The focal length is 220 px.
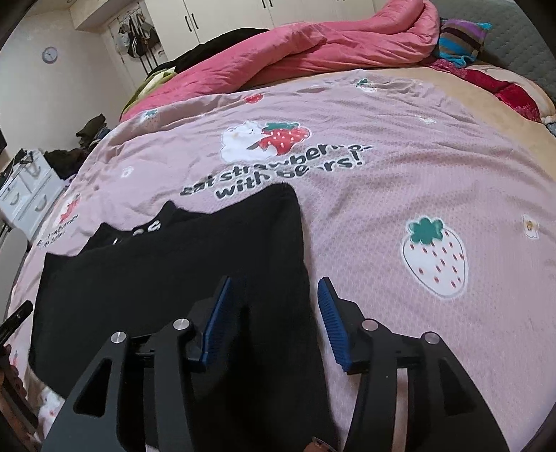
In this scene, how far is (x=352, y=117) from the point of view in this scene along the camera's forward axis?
1.032 ft

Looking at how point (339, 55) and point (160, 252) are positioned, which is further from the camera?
point (339, 55)

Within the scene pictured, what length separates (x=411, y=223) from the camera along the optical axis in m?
0.17

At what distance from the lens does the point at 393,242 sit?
163 millimetres

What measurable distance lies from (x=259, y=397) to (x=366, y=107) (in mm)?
426

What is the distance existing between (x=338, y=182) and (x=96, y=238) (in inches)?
13.22

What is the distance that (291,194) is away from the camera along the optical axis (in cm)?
20.2

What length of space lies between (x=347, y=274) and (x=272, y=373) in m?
0.09

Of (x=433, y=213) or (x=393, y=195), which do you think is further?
(x=393, y=195)

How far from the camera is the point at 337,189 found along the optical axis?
0.21m

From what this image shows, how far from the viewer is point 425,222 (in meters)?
0.16

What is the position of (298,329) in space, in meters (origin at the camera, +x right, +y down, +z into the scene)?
(0.013, 0.065, 0.126)

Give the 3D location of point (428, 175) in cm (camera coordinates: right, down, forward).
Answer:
(16.1, -5.4, 19.1)

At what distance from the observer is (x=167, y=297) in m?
0.16

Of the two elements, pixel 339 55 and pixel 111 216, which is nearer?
pixel 111 216

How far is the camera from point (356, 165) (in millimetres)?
229

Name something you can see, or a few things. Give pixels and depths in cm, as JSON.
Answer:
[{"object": "bedspread", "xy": [420, 192], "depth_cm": 18.2}]

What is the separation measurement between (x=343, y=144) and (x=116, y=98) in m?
3.30
